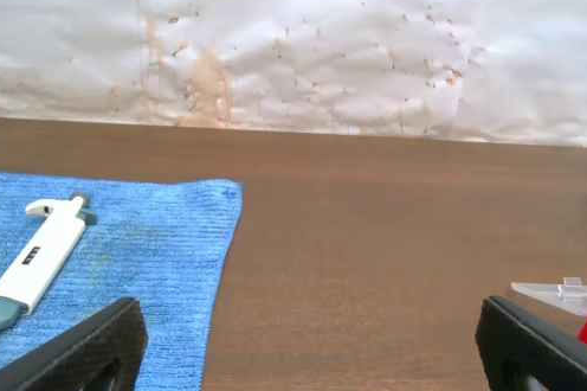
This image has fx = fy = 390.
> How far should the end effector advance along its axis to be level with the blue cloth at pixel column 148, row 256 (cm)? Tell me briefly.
About 19.8 cm along the axis.
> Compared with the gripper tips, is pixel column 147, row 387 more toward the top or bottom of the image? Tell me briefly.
Pixel column 147, row 387 is nearer the bottom of the image than the gripper tips.
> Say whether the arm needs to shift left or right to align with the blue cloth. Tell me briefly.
Easy: left.
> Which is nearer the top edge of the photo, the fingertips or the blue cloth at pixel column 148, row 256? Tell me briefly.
The blue cloth at pixel column 148, row 256 is nearer the top of the photo than the fingertips.
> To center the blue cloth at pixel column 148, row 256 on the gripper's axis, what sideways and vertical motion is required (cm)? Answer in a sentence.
The gripper should go 15.1 cm left and 14.2 cm down.
